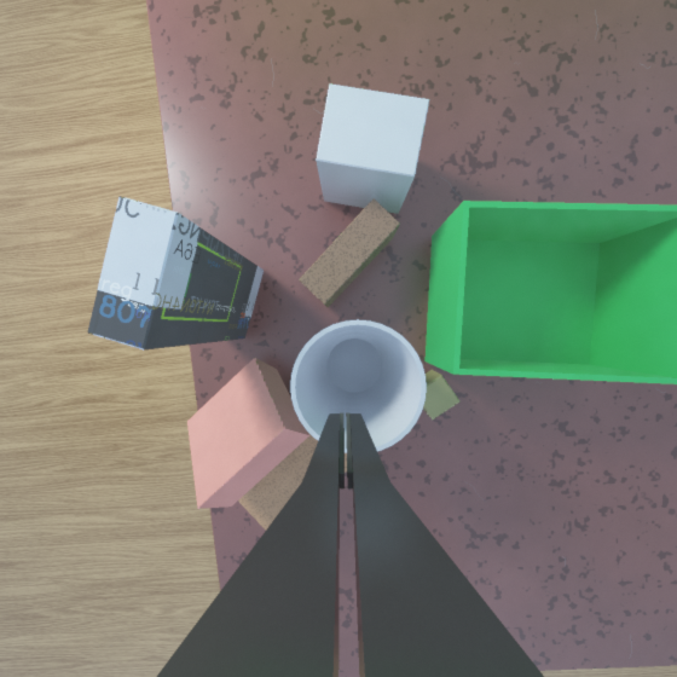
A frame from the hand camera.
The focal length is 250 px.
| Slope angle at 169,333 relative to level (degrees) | 90 degrees |
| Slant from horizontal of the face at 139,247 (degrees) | 0 degrees |
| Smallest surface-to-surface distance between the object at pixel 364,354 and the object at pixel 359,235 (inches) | 1.1 inches |
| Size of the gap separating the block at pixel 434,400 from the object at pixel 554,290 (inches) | 0.3 inches |
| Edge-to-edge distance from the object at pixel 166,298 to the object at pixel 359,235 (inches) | 1.8 inches |
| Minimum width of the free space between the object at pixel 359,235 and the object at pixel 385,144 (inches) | 0.3 inches |
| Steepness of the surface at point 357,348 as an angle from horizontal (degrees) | 0 degrees |
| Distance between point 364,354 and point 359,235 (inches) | 4.3 inches |
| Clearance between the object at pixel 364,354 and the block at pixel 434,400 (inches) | 0.9 inches |
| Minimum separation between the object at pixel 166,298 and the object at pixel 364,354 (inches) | 2.8 inches |
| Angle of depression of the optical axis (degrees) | 86 degrees |
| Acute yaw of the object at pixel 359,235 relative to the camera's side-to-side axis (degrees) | 46 degrees |
